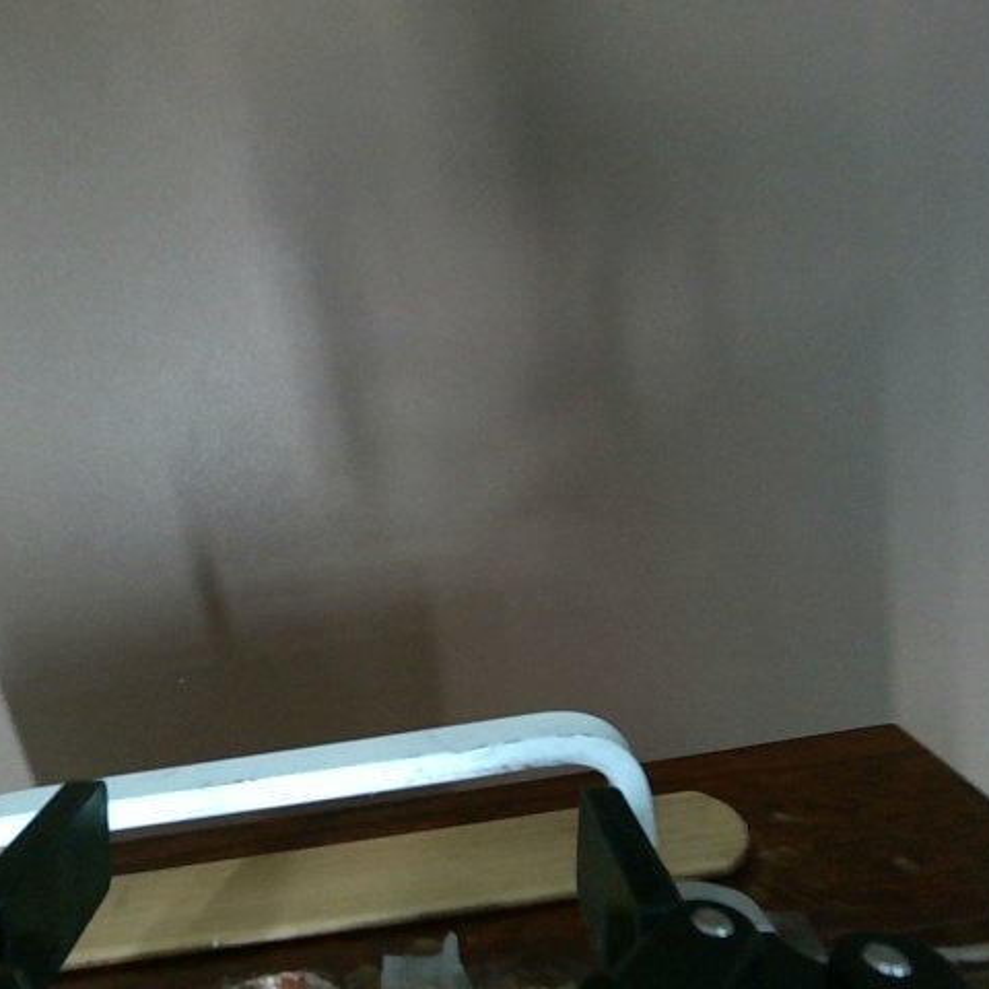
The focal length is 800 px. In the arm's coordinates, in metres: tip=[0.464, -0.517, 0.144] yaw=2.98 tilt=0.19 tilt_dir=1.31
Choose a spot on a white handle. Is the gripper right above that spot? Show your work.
White handle: at (386, 763)
Spot straight below the gripper: (349, 773)
Offset right in the image ~ 0.008 m
Offset up in the image ~ 0.002 m
Image right, in the arm's axes = (cos(yaw), sin(yaw)) = (cos(2.98), sin(2.98)) = (-0.987, 0.161)
Image up, in the arm's axes = (-sin(yaw), cos(yaw)) = (-0.161, -0.987)
Move = offset right * image right + offset up * image up = 0.008 * (-0.987, 0.161) + 0.002 * (-0.161, -0.987) = (-0.008, -0.001) m
New position = tip + move = (0.464, -0.517) + (-0.008, -0.001) = (0.456, -0.518) m
Length of the move = sqrt((-0.008)**2 + (-0.001)**2) = 0.008 m
Lined up (within 0.02 m)? 0.008 < 0.02, so yes
